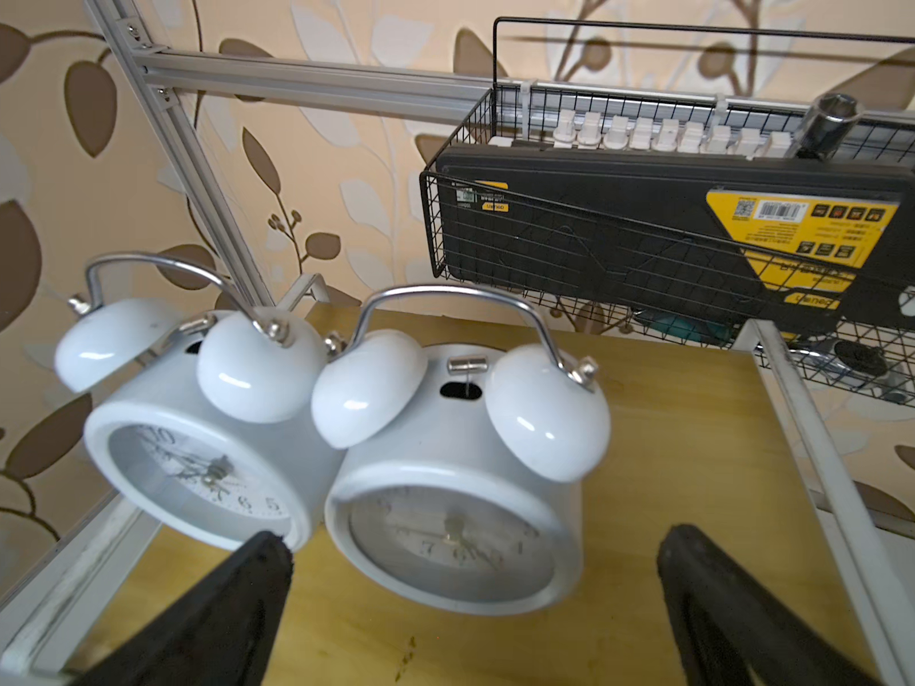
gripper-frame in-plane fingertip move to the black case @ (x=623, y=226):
Right 9.0 cm, then up 4.0 cm
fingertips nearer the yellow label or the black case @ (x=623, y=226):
The black case
